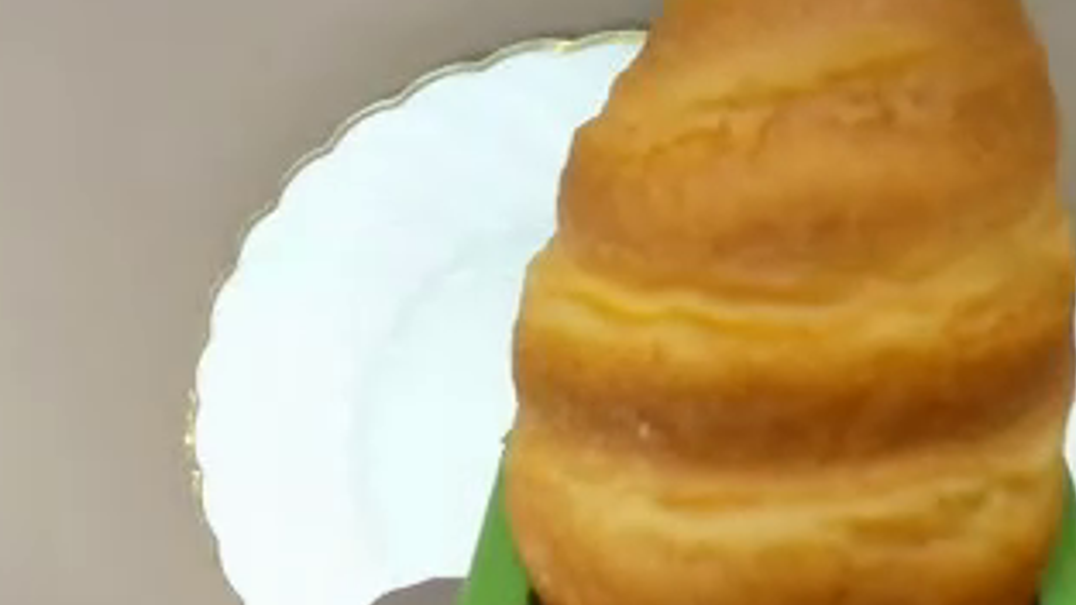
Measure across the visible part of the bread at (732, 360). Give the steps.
Actual span ≈ 5.3 cm
Edges: (515, 343), (1070, 388)
Span in the image = √((1070 - 515)² + (388 - 343)²) = 557 px
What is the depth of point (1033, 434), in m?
0.11
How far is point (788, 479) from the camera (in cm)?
10.5
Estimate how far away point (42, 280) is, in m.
0.29
